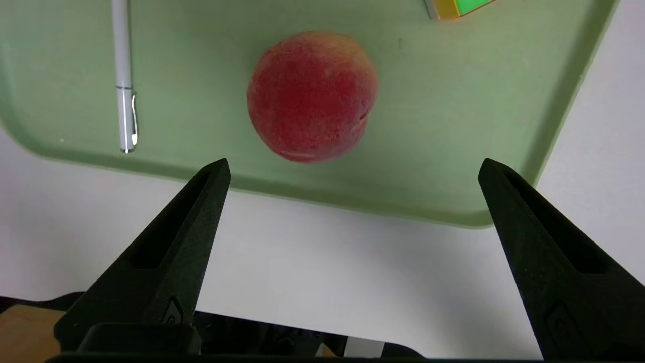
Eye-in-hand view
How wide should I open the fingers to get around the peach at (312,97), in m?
Just about 0.06 m.
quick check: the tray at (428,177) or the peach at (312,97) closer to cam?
The peach, it seems.
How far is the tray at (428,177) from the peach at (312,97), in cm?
It's about 12 cm.
